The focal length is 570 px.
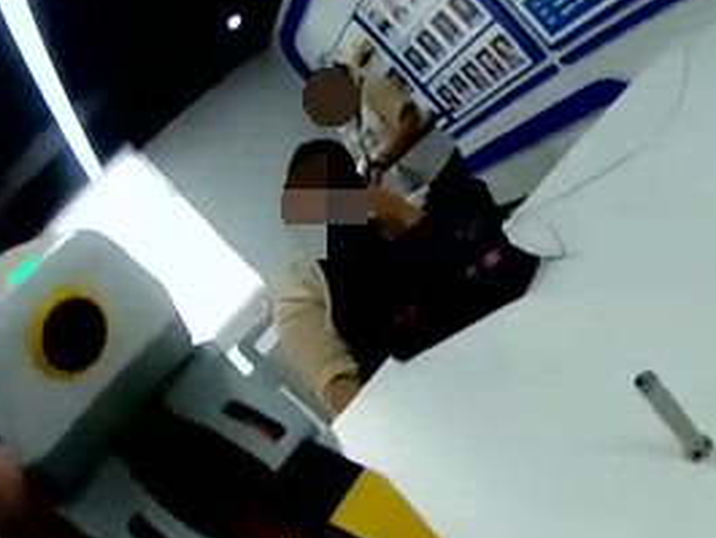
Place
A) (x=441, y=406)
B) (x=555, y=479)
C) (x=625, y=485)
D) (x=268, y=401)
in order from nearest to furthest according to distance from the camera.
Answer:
(x=268, y=401), (x=625, y=485), (x=555, y=479), (x=441, y=406)

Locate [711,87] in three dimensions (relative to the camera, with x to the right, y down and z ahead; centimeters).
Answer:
(46.6, -26.4, 64.0)

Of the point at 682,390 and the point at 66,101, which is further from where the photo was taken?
the point at 66,101

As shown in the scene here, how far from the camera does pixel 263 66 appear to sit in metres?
4.914

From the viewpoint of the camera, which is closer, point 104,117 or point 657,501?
point 657,501

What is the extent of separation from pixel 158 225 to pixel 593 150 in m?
4.044

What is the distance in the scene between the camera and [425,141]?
2.564 metres

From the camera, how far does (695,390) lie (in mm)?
276

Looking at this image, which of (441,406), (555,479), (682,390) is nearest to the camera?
(682,390)

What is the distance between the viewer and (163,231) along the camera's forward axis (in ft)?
14.337

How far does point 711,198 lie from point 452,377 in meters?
0.313

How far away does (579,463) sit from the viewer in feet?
1.025

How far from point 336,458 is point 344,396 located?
96.6cm

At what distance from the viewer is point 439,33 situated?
3.301 metres

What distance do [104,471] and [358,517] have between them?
89 millimetres

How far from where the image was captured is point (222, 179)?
4.601 m

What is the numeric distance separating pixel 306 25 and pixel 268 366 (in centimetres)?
363.4

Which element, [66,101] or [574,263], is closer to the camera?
[574,263]

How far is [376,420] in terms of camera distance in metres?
0.652

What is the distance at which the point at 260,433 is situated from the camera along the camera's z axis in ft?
0.555

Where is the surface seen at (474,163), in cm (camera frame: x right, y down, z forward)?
(82.3, -77.5, 402.9)

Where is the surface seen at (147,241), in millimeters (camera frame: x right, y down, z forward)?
(-1689, -239, 4314)

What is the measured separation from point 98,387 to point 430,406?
44.2 cm
